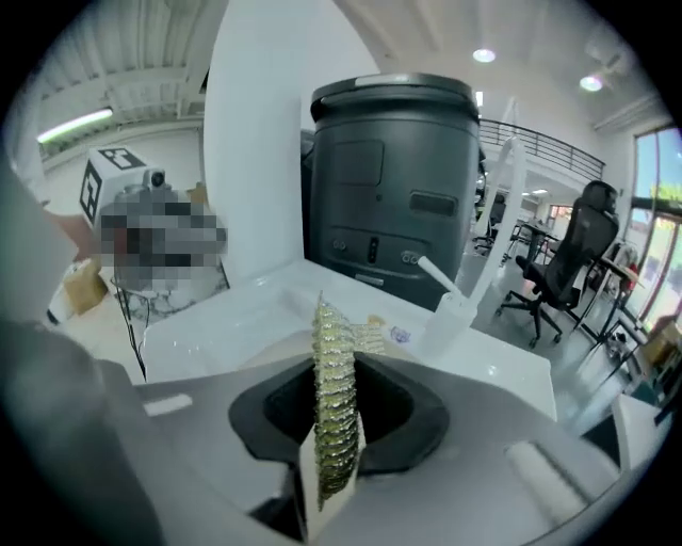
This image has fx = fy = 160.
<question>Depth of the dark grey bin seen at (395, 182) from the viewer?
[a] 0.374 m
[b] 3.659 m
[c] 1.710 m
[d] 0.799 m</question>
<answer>[a]</answer>
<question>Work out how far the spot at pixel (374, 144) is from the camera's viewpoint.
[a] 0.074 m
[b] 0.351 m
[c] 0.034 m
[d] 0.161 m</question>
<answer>[b]</answer>
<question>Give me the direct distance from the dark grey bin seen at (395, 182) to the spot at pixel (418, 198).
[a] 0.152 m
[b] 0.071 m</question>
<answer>[b]</answer>
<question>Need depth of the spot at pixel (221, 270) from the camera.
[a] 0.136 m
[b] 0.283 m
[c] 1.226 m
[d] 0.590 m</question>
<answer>[d]</answer>
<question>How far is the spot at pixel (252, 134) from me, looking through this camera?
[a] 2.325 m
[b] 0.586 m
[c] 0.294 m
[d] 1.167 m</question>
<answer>[c]</answer>
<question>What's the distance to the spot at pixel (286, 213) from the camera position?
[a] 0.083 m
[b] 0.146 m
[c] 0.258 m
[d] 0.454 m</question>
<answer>[d]</answer>
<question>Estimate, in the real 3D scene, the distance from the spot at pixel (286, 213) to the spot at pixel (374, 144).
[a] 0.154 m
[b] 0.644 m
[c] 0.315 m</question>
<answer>[c]</answer>
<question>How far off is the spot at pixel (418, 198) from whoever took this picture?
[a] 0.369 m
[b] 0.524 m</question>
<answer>[a]</answer>
